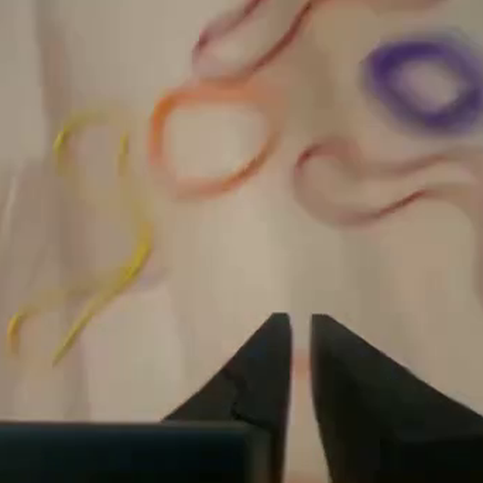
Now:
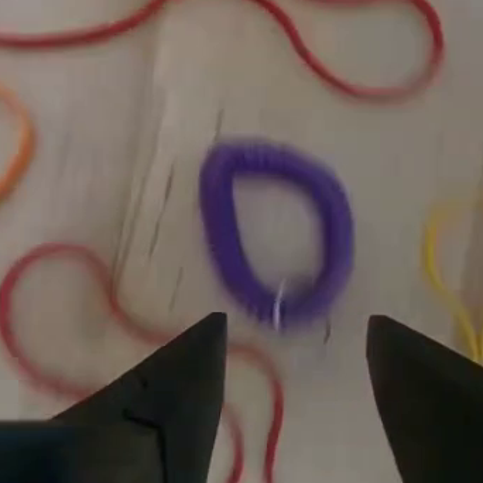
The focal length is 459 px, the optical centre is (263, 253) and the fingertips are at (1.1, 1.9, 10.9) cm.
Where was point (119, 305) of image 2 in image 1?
[361, 162]
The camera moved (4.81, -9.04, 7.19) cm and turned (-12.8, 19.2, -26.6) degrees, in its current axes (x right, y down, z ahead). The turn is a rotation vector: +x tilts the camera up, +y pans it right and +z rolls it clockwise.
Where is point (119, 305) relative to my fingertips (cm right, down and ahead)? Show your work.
Match in image 1: (361, 162)
Lens distortion: small
With the camera's turn undone = (361, 162) rotated by (12.8, -19.2, 26.6) degrees = (267, 77)
Disparity in y = 77 - 305 = -228 px
Pixels from centre = 77 - 253 = -176 px
Depth = (focal length · move down - pixels from centre · move ahead) / disparity = (459 · (-9.04) - (-176) · 7.19) / (-228) = (-4149.36 - (-1265.44)) / (-228) = -2883.92 / (-228) = 12.6 cm
Right of the camera = (x - centre x) · depth / focal length = (119 - 263) · 12.6 / 459 = -4.0 cm
Down from the camera = (y - centre y) · depth / focal length = (305 - 253) · 12.6 / 459 = 1.4 cm
Offset = (right, down, depth) - fingertips = (-4.0, 1.4, 12.6) - (1.1, 1.9, 10.9) = (-5.1, -0.5, 1.7) cm
Between the fingers? no
